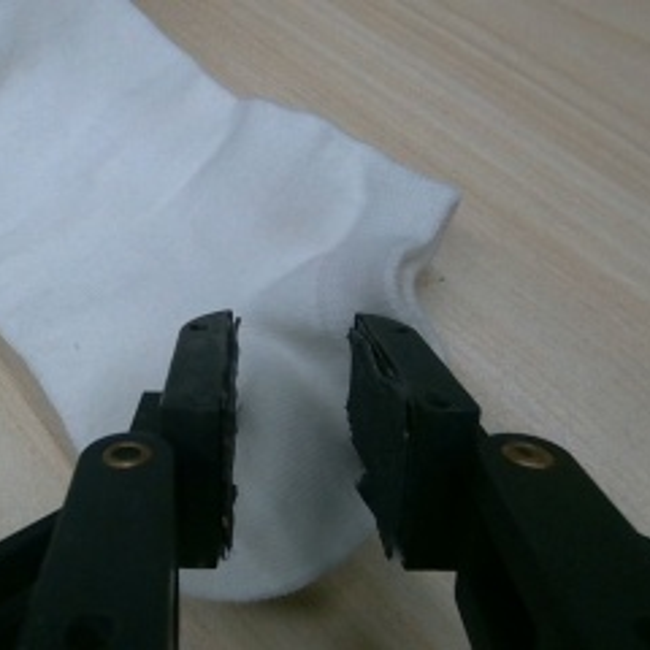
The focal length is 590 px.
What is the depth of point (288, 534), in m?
0.09
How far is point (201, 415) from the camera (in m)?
0.07
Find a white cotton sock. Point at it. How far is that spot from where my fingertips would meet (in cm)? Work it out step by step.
Where the fingertips would meet: at (289, 358), depth ≈ 11.2 cm
White cotton sock: at (123, 201), depth ≈ 13.2 cm
Forward = object depth - fingertip depth = 13.2 - 11.2 = 2.0 cm
Right of the fingertips ≈ -3.6 cm
Down from the fingertips ≈ -3.4 cm
Straight-line distance = sqrt(forward^2 + right^2 + down^2) = sqrt(2.0^2 + (-3.6)^2 + (-3.4)^2) = 5.3 cm
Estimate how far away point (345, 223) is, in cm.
11.1
